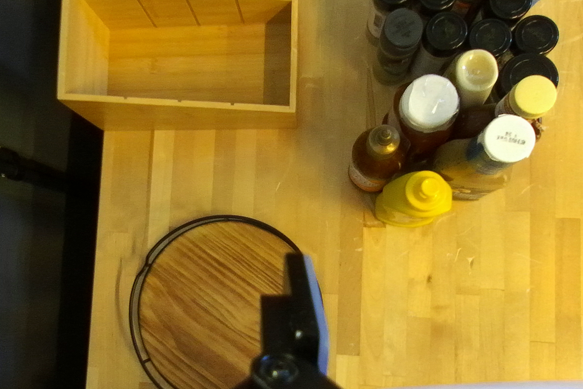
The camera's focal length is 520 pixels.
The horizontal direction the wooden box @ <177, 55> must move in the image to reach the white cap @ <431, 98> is right.
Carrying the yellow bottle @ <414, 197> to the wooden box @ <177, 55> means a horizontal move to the left in the frame.
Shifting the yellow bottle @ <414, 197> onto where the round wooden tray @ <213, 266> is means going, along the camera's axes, 20.8 cm left, 7.7 cm down and 13.7 cm forward.
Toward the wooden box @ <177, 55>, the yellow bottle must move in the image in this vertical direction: up.
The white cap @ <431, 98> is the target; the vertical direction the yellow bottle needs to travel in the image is up.
